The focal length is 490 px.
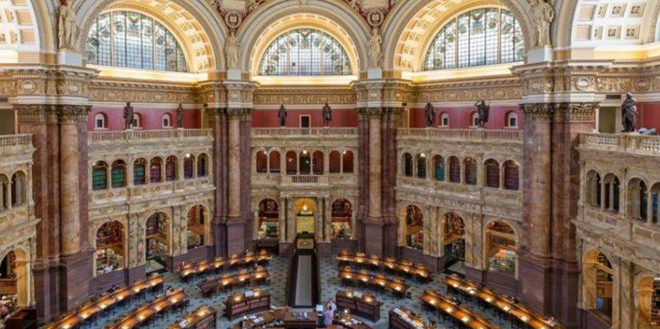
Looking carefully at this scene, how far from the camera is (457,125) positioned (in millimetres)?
36299

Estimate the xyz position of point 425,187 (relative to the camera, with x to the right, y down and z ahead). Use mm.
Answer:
(6741, 1621, 35266)

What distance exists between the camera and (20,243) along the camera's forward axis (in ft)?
79.9

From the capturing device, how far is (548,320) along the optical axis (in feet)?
81.3

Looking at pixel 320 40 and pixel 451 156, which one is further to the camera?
pixel 320 40

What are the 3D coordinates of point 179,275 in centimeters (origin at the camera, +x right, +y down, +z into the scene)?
(-1048, 773, 3392)

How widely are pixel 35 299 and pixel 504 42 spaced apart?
32506 mm

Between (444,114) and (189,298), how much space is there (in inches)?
862

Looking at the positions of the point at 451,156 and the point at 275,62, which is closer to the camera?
the point at 451,156

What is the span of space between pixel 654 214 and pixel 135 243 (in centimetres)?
2898

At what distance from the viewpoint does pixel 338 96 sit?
39.8 m

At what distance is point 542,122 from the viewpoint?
87.2ft

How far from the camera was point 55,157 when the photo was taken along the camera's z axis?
85.4 feet

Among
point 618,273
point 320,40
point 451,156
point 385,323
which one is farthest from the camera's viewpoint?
point 320,40

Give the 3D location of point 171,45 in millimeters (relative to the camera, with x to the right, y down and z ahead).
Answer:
(-12017, -9021, 36721)

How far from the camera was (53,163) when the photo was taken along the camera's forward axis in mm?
26004

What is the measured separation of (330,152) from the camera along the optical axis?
39378 mm

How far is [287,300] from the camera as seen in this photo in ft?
94.7

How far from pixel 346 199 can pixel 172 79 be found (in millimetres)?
16254

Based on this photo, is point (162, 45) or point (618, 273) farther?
point (162, 45)

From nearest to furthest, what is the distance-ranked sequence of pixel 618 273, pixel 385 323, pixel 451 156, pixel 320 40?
pixel 618 273
pixel 385 323
pixel 451 156
pixel 320 40

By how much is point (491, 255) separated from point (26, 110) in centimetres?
3003

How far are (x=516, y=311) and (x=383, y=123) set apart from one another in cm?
1601
